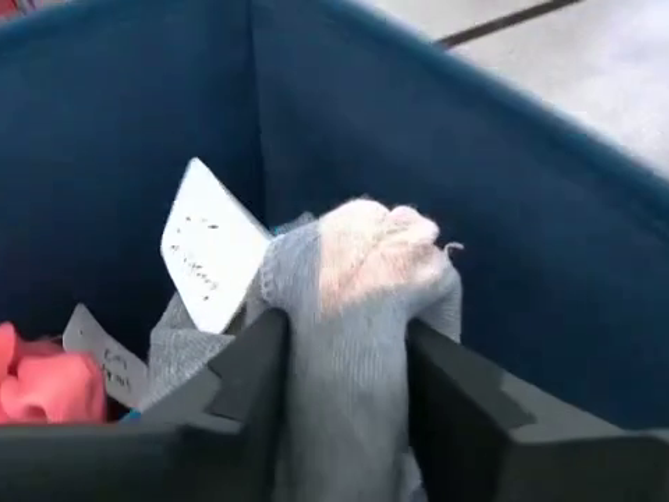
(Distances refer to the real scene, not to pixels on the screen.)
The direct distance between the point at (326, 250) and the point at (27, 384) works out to 4.6 inches.
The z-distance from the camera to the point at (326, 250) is 3.7 inches.
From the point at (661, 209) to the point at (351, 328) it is 2.7 inches.
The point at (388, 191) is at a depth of 5.8 inches.
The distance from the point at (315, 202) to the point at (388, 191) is 1.6 inches.
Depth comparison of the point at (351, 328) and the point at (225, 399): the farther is the point at (351, 328).
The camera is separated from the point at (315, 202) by 7.1 inches.
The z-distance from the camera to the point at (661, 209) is 3.9 inches.
